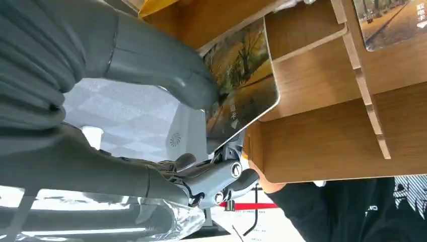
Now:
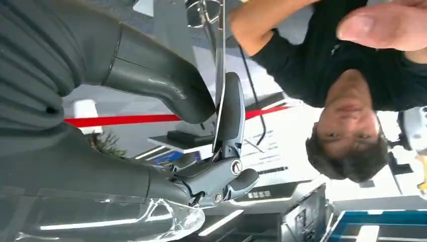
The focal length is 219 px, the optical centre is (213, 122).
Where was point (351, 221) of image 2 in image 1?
out of view
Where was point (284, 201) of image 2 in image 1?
out of view
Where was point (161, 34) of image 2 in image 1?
[185, 109]
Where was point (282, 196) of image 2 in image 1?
out of view
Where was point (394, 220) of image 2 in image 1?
out of view
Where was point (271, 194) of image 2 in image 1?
out of view
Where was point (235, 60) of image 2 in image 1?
hidden
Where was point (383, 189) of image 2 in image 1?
out of view
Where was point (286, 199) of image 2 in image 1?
out of view
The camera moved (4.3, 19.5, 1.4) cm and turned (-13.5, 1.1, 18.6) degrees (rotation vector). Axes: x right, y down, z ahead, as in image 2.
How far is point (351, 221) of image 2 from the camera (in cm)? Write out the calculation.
Match in image 1: out of view, so can't triangulate
Estimated depth ~ 343.9 cm
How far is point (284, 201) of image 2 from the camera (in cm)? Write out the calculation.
Match in image 1: out of view, so can't triangulate
Estimated depth ~ 519.4 cm
